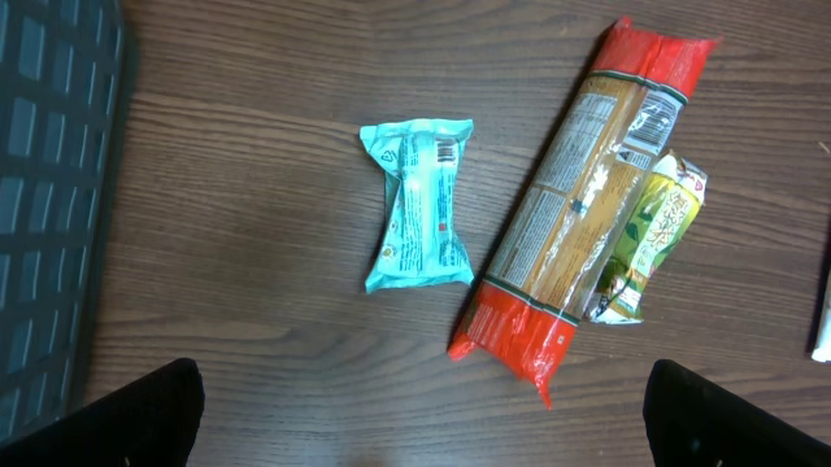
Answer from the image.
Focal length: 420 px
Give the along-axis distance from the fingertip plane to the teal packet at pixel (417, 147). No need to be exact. About 0.23 m.
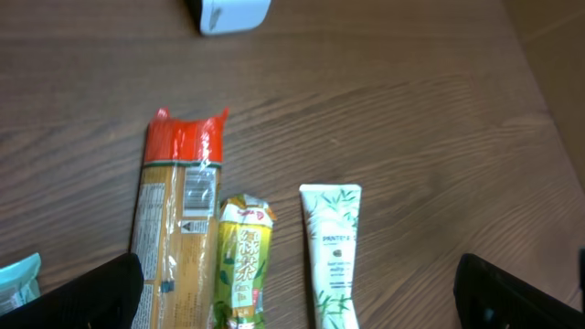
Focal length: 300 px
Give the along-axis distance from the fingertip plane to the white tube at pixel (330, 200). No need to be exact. About 0.23 m.
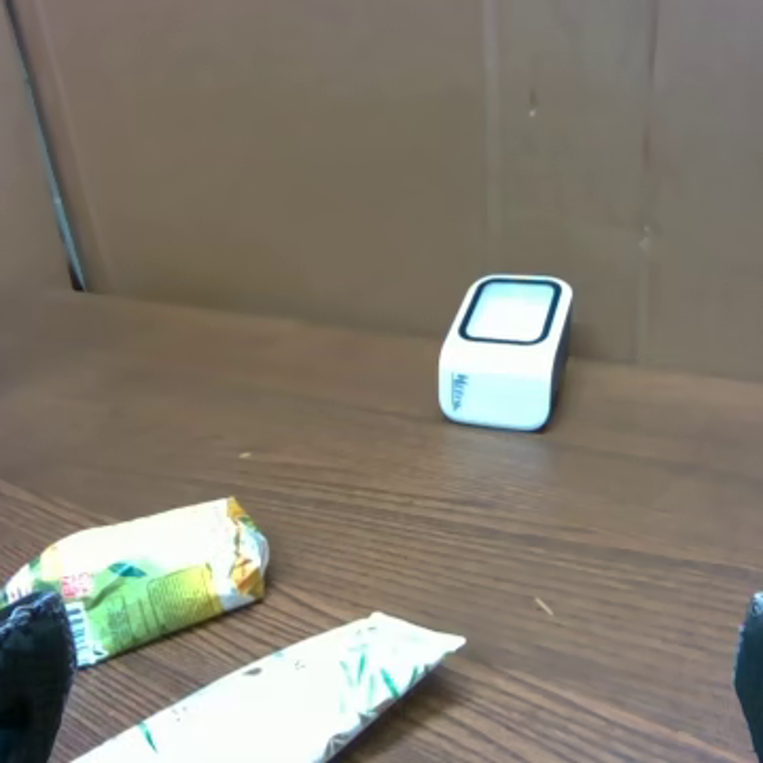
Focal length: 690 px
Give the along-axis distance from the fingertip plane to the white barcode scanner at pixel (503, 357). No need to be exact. About 0.41 m.
